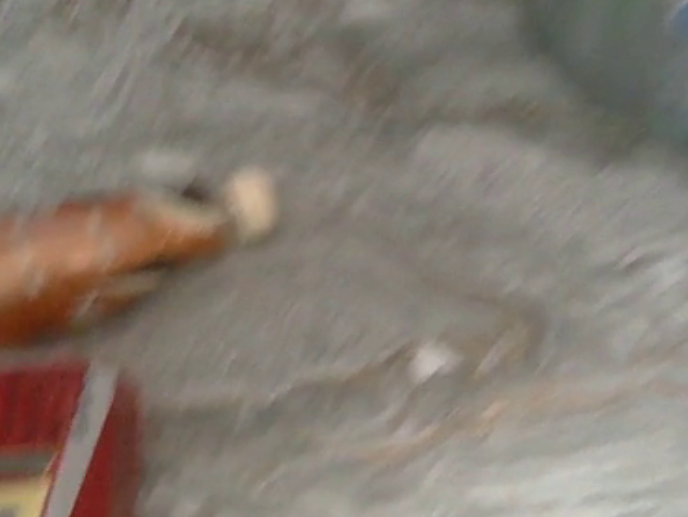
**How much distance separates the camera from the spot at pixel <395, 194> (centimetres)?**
About 38.6 centimetres.

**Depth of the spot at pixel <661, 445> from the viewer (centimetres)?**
I'd say 32.4 centimetres.

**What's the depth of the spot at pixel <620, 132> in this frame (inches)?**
Roughly 15.6 inches from the viewpoint.

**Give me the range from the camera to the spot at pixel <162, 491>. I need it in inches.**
Looks like 12.9 inches.

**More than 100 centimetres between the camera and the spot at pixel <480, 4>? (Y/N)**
N

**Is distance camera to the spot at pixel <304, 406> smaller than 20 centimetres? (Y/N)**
N

